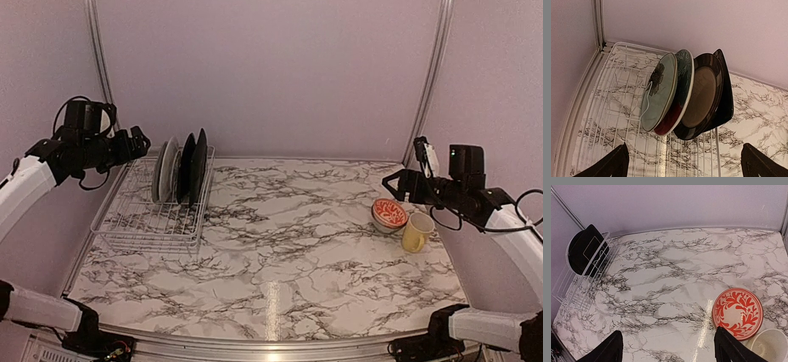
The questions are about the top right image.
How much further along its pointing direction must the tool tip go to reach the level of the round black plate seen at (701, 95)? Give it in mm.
203

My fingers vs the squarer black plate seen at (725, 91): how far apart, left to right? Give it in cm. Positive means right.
+8.0

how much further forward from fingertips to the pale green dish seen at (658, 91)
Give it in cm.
20.1

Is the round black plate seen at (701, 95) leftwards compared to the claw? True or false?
False

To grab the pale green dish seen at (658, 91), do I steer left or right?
left

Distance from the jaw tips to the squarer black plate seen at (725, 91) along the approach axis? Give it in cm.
16.1

